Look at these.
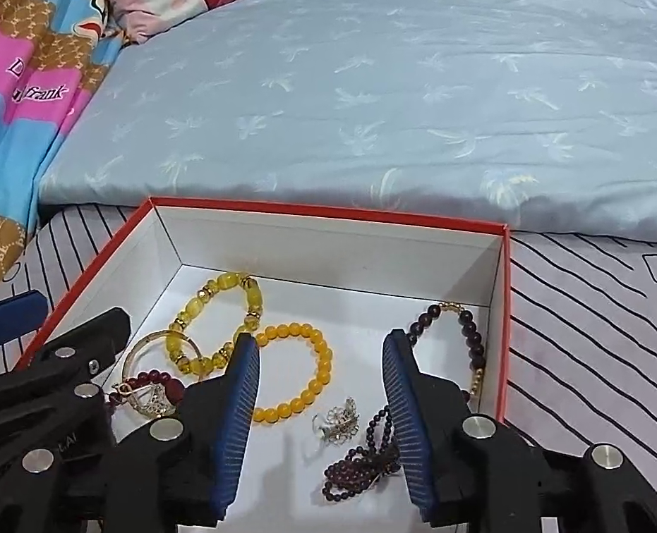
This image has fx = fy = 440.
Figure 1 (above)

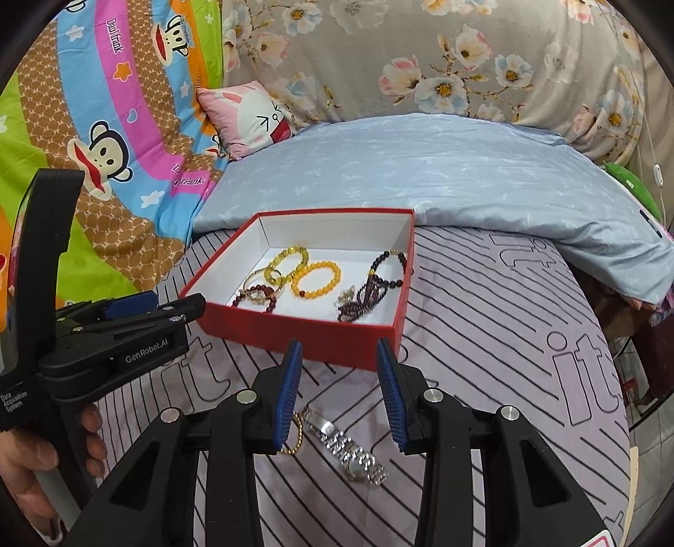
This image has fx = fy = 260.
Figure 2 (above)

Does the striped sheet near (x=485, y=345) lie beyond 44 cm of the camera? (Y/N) N
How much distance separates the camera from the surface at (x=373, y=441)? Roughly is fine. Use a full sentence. Relative to the camera, the surface at (x=373, y=441) sits at a depth of 18 cm.
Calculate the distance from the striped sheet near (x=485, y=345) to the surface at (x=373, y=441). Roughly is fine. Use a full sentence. The surface at (x=373, y=441) lies at a distance from the striped sheet near (x=485, y=345) of about 14 cm.
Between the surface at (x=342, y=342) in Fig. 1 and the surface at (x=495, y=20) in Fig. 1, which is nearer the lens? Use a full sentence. Weighing the surface at (x=495, y=20) in Fig. 1 against the surface at (x=342, y=342) in Fig. 1 for camera distance, the nearer is the surface at (x=342, y=342) in Fig. 1.
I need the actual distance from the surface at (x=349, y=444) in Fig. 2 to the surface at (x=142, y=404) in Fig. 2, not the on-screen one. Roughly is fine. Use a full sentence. A straight line from the surface at (x=349, y=444) in Fig. 2 to the surface at (x=142, y=404) in Fig. 2 would be 24 cm long.
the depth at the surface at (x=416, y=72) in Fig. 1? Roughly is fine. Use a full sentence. Looking through the camera, the surface at (x=416, y=72) in Fig. 1 is about 43 cm away.
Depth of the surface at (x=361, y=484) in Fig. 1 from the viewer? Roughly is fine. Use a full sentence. The distance from the camera to the surface at (x=361, y=484) in Fig. 1 is 19 cm.
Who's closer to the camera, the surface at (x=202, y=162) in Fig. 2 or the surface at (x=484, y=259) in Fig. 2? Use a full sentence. Between the surface at (x=202, y=162) in Fig. 2 and the surface at (x=484, y=259) in Fig. 2, the one more in the foreground is the surface at (x=484, y=259) in Fig. 2.
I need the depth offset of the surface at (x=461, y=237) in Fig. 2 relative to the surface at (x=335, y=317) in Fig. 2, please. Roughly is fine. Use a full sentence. How much farther the surface at (x=461, y=237) in Fig. 2 is than the surface at (x=335, y=317) in Fig. 2 from the camera: 7 cm.
